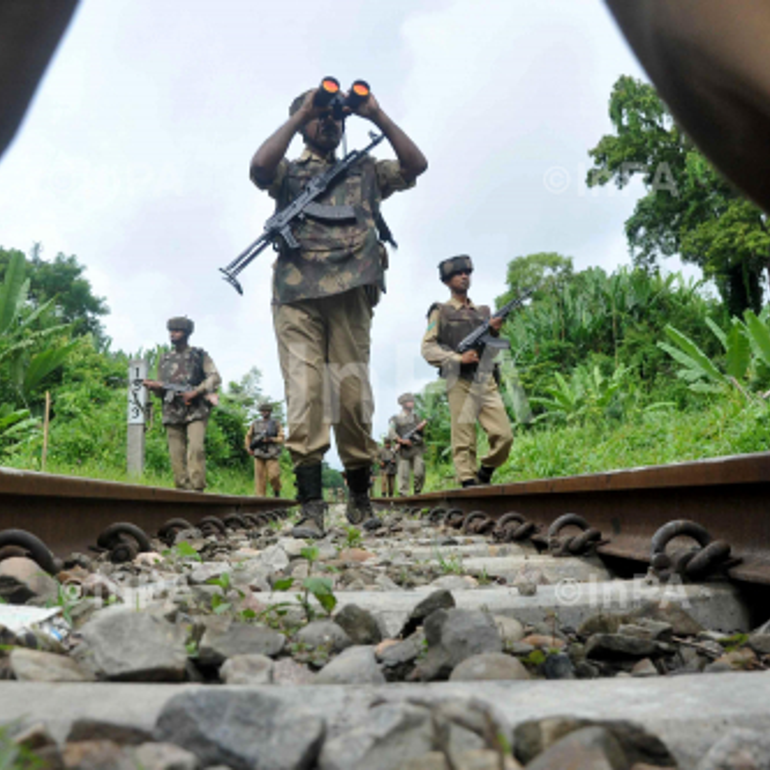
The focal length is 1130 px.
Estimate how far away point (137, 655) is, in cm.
202.1
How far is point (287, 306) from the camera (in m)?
4.161
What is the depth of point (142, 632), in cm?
204.5
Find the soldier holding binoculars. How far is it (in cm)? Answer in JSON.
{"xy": [329, 287], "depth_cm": 406.6}
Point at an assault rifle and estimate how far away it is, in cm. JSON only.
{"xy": [301, 213], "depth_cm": 423.5}
